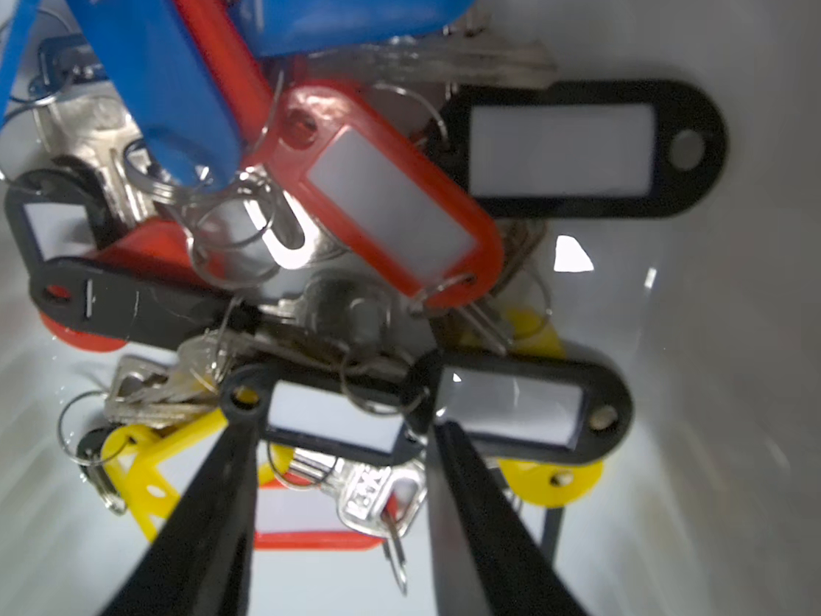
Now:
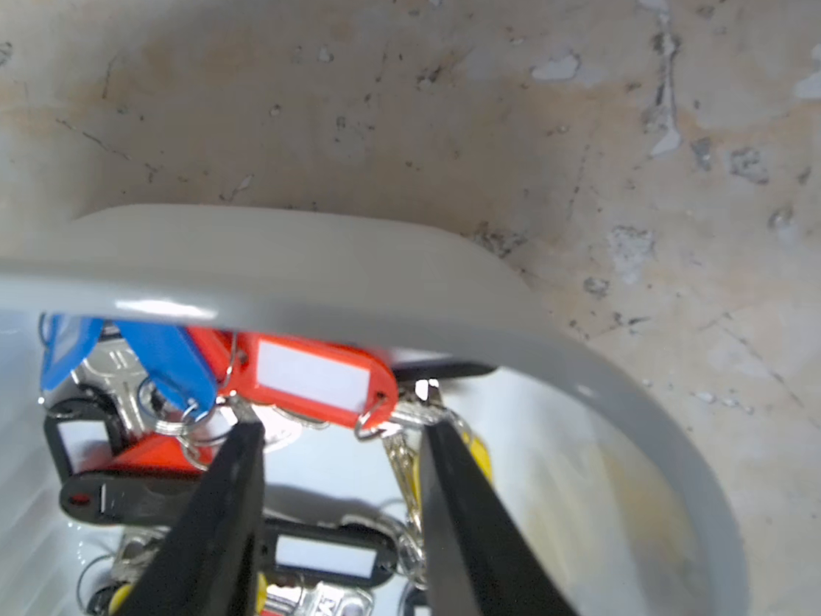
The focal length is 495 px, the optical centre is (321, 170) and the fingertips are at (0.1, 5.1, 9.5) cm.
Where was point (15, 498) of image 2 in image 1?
out of view
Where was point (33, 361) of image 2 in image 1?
out of view
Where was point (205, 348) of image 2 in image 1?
[229, 80]
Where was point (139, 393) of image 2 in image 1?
[129, 156]
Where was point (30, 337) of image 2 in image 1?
out of view
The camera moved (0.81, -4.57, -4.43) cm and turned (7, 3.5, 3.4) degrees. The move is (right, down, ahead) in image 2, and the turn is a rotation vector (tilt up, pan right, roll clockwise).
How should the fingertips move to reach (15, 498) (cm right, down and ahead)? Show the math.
Match in image 1: out of view, so can't triangulate
Depth ≈ 14.0 cm
Right of the camera ≈ -8.7 cm
Down from the camera ≈ 8.7 cm
Offset = (right, down, depth) − fingertips = (-8.7, 8.7, 14.0) − (0.1, 5.1, 9.5) = (-8.8, 3.6, 4.5) cm
If I closed now, would that point be between the fingertips? no
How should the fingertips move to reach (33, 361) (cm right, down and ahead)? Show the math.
Match in image 1: out of view, so can't triangulate
Depth ≈ 14.1 cm
Right of the camera ≈ -8.3 cm
Down from the camera ≈ 5.1 cm
Offset = (right, down, depth) − fingertips = (-8.3, 5.1, 14.1) − (0.1, 5.1, 9.5) = (-8.4, 0.0, 4.6) cm
If I closed now, would that point be between the fingertips? no
